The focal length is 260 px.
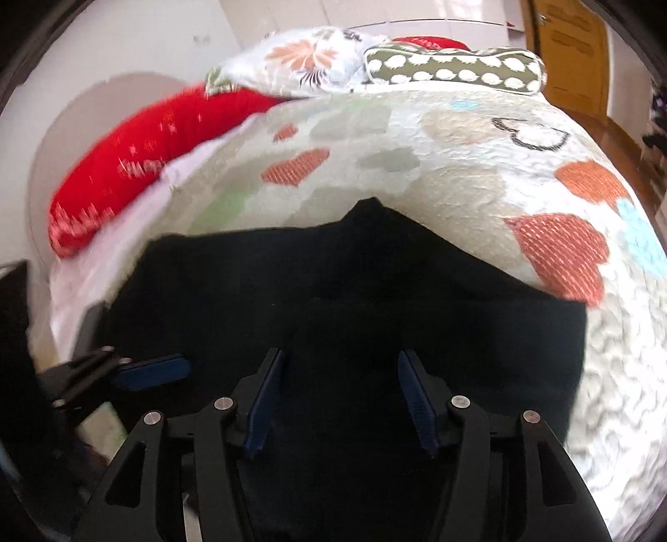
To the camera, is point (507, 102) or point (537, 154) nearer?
point (537, 154)

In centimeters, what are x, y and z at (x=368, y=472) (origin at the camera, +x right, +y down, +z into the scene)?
(1.3, 8.3, 9.3)

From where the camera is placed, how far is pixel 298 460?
0.333ft

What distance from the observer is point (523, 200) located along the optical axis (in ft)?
0.535

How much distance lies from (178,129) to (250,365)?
70.8cm

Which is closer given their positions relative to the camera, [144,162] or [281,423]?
[281,423]

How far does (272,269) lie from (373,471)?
0.134 metres

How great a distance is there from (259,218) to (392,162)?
15.1 centimetres

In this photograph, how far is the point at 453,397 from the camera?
7.5 cm

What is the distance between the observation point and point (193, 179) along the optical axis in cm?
40.5

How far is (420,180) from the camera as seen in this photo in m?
0.213

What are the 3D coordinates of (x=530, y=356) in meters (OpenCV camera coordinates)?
(0.095, 0.034, 0.099)

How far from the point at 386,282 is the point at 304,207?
13.5cm

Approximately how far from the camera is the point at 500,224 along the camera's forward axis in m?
0.160

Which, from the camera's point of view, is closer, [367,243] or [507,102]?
[367,243]

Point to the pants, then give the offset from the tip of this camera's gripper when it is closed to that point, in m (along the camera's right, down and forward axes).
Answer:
[292,271], offset (-0.032, -0.047, 0.034)

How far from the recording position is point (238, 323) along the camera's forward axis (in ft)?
0.515

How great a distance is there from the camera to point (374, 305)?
13.5 centimetres
